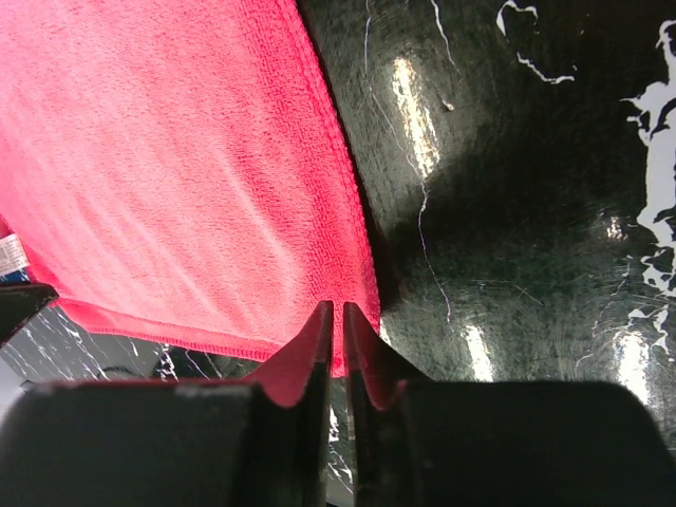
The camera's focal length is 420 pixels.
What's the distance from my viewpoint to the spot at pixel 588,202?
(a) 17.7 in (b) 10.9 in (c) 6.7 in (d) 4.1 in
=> d
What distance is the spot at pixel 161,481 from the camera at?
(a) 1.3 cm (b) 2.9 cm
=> b
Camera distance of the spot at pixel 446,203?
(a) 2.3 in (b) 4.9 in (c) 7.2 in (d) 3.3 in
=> b
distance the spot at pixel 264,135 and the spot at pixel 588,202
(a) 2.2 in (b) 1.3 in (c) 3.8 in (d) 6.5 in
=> c
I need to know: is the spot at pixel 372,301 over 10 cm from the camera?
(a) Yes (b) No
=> a
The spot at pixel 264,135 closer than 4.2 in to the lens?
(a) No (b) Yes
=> a
